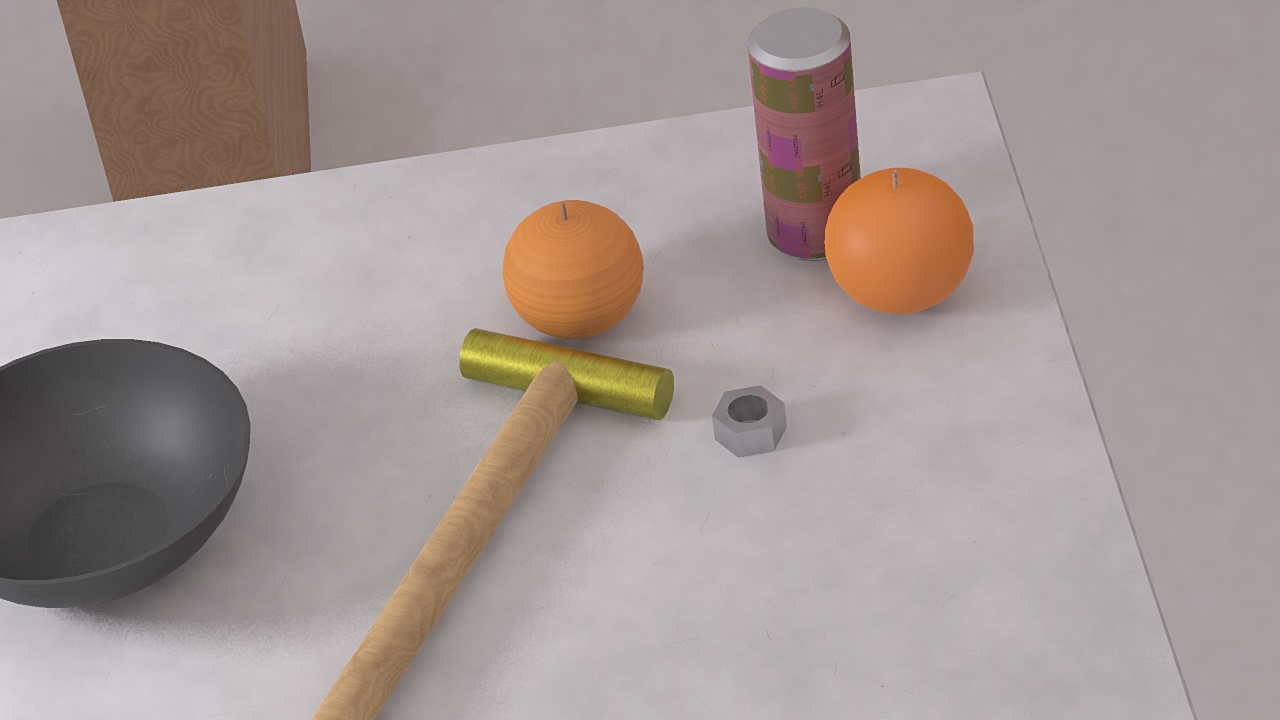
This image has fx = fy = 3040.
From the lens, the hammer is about 4.9 feet away.
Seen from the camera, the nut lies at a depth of 5.1 feet.
